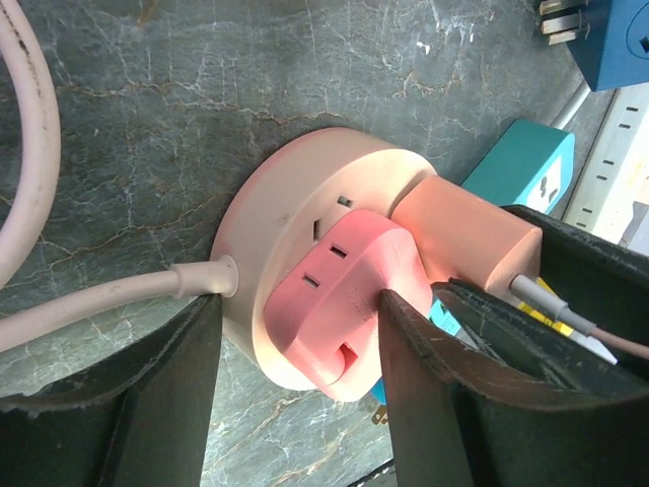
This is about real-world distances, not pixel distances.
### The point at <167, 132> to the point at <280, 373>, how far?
8.8 cm

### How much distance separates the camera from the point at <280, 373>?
15.3 cm

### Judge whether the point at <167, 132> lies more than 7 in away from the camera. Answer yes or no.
no

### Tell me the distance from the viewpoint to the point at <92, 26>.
10.0 cm

